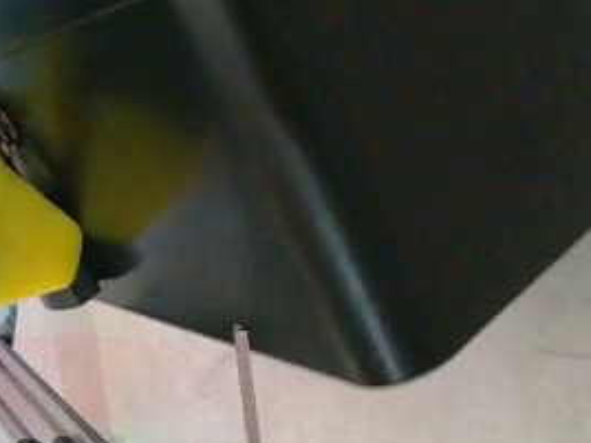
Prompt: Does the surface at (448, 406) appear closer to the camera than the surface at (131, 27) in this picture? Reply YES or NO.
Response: NO.

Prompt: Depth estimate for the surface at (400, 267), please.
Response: 5.1 in.

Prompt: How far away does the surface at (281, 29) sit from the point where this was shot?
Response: 4.5 in.

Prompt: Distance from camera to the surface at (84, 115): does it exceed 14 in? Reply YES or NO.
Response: NO.

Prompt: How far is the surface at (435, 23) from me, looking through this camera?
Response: 5.0 in.

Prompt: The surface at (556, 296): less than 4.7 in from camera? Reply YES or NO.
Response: NO.

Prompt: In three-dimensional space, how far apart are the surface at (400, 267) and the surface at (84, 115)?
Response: 2.8 in.

